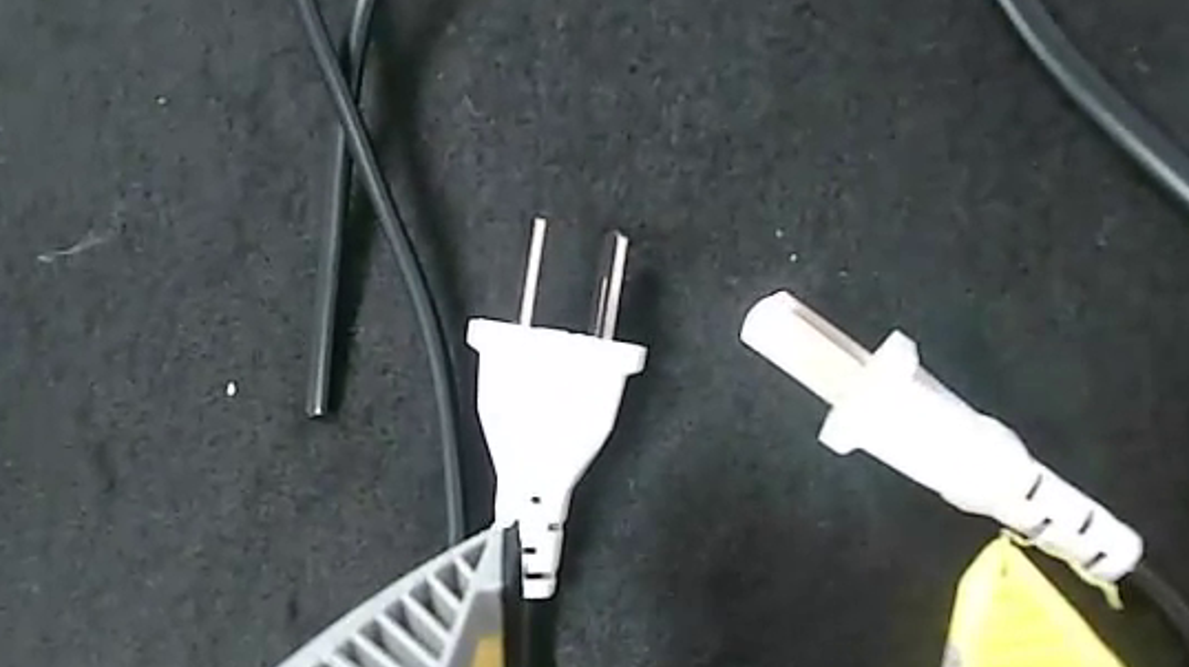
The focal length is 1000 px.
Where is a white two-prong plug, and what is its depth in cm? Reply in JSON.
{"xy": [549, 380], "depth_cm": 13.8}
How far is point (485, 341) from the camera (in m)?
0.138
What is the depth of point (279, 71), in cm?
17.7
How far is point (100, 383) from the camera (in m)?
0.179
